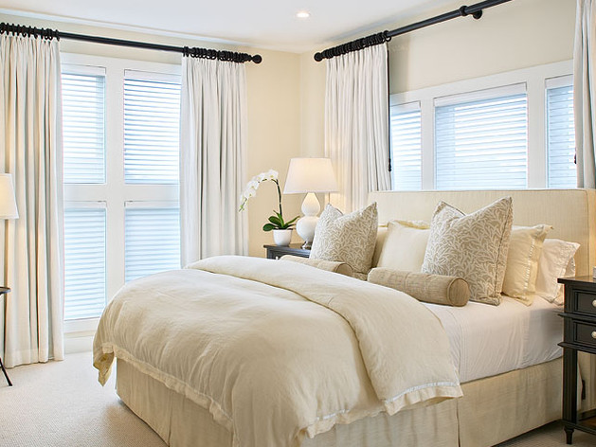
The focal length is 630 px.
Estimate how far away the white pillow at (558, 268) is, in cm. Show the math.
Opposite edges: (561, 240), (551, 302)
Real span ≈ 33.3 cm
Span in pixels = √((561 - 551)² + (302 - 240)²) = 63 px
Distance from the camera = focal length × real span / span in pixels = 630 × 33.3 / 63 = 333.0 cm
